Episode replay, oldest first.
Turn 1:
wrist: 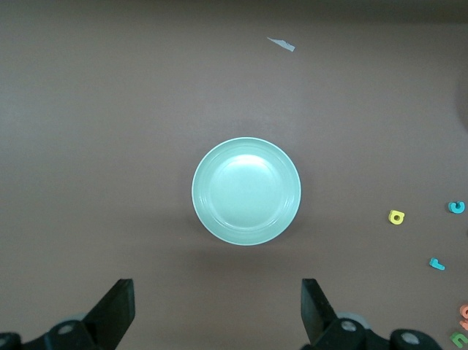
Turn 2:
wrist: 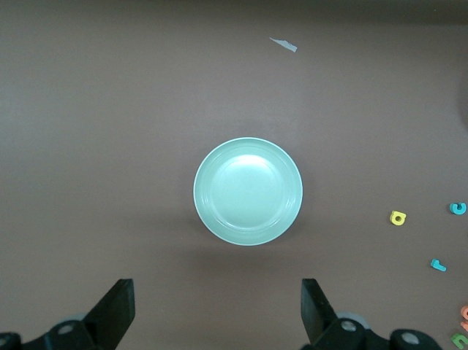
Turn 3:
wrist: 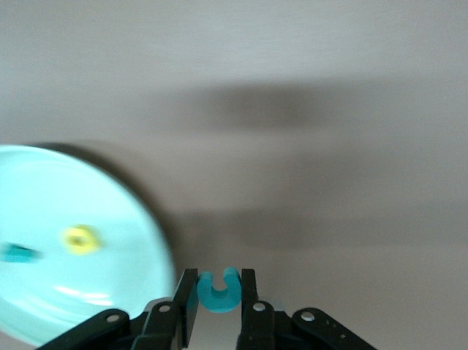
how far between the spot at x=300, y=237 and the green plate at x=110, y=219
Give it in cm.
15.4 centimeters
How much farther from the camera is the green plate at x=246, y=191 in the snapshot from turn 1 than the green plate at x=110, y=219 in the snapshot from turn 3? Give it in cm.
30.3 centimeters
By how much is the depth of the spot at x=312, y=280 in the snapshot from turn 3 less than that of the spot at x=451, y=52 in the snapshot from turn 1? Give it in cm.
27.9 centimeters
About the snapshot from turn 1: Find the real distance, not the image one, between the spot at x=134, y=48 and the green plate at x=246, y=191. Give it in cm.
34.6 centimeters
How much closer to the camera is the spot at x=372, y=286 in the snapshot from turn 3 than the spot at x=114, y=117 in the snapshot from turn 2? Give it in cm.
30.9 centimeters
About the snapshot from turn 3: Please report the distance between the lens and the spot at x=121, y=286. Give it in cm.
25.3 centimeters
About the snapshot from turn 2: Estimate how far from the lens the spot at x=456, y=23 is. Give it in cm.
51.4 centimeters
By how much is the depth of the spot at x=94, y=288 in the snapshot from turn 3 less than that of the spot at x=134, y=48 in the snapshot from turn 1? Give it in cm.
27.7 centimeters
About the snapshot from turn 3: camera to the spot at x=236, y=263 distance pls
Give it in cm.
24.0 centimeters
